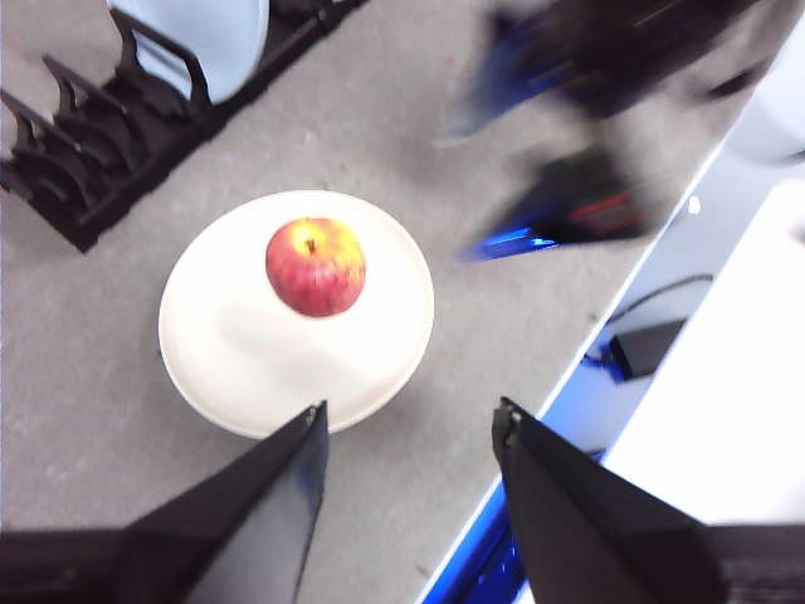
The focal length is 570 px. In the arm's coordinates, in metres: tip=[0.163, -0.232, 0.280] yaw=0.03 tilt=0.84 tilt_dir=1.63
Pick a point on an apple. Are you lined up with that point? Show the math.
Apple: at (315, 254)
Going straight down, the gripper lands at: (430, 539)
Offset right in the image ≈ -0.068 m
Offset up in the image ≈ 0.158 m
Image right, in the arm's axes = (cos(yaw), sin(yaw)) = (cos(0.03), sin(0.03)) = (1.000, 0.030)
Image up, in the arm's axes = (-sin(yaw), cos(yaw)) = (-0.030, 1.000)
Move = offset right × image right + offset up × image up = -0.068 × (1.000, 0.030) + 0.158 × (-0.030, 1.000) = (-0.073, 0.156) m
Goal = tip + move = (0.163, -0.232) + (-0.073, 0.156) = (0.090, -0.076) m
Distance to move = √((-0.073)² + 0.156²) = 0.172 m
Lined up (within 0.02 m)? 0.172 ≥ 0.02, so no
